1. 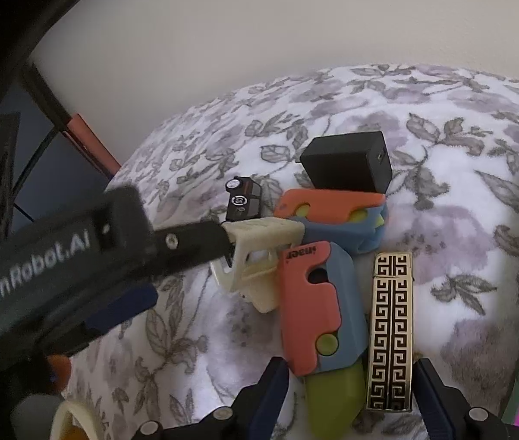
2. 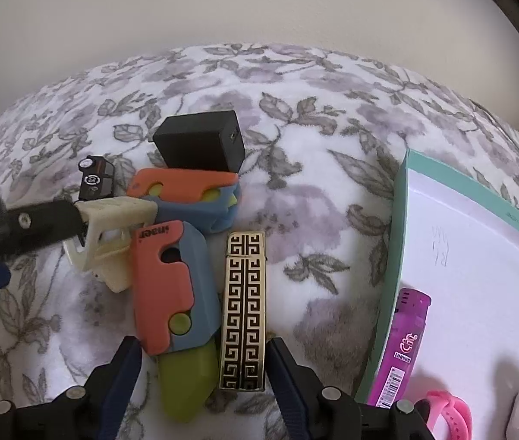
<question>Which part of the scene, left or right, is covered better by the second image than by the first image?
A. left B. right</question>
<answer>B. right</answer>
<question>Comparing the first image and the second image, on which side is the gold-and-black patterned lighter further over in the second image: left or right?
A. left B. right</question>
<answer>A. left</answer>
